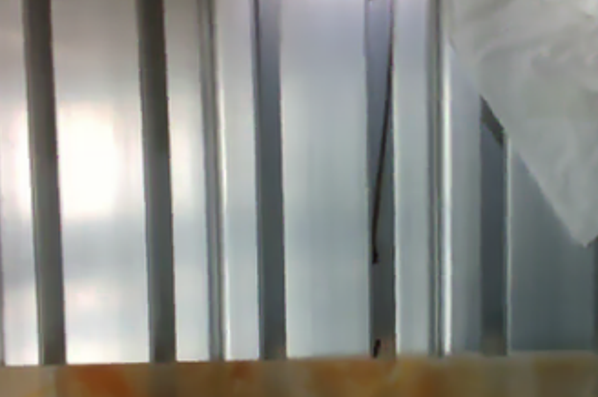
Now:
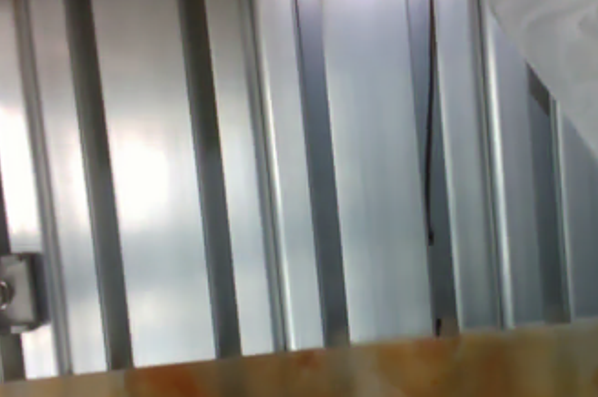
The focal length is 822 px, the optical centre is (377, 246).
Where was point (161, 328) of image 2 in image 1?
[97, 324]
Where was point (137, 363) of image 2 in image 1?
[70, 360]
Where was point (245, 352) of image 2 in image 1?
[179, 357]
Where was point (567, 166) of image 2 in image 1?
[514, 199]
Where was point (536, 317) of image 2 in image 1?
[474, 347]
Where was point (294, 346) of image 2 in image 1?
[229, 356]
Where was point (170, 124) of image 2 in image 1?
[120, 124]
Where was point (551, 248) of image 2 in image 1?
[492, 280]
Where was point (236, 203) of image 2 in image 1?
[181, 208]
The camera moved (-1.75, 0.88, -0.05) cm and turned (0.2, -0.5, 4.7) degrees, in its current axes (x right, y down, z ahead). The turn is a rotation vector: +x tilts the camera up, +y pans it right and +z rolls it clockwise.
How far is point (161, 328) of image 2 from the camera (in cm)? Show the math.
Same point in image 1: (97, 324)
Lens distortion: small
With the camera's turn undone = (97, 324) rotated by (-0.2, 0.5, -4.7) degrees = (112, 349)
Shift in x = 112 - 161 = -49 px
Pixels from centre = 112 - 377 = -265 px
Depth = (focal length × move right - pixels from centre × move ahead) / shift = (822 × (-1.75) - (-265) × (-0.05)) / (-49) = (-1438.5 - 13.25) / (-49) = -1451.75 / (-49) = 29.6 cm
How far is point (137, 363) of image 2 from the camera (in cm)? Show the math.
Same point in image 1: (70, 360)
Lens distortion: small
With the camera's turn undone = (70, 360) rotated by (-0.2, 0.5, -4.7) degrees = (88, 387)
Shift in x = 88 - 137 = -49 px
Pixels from centre = 88 - 377 = -289 px
Depth = (focal length × move right - pixels from centre × move ahead) / shift = (822 × (-1.75) - (-289) × (-0.05)) / (-49) = (-1438.5 - 14.45) / (-49) = -1452.95 / (-49) = 29.7 cm
